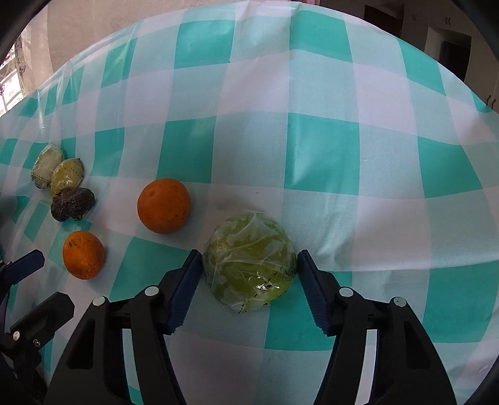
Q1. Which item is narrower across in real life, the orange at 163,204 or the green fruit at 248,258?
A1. orange

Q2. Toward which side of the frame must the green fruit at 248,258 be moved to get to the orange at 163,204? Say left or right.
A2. left

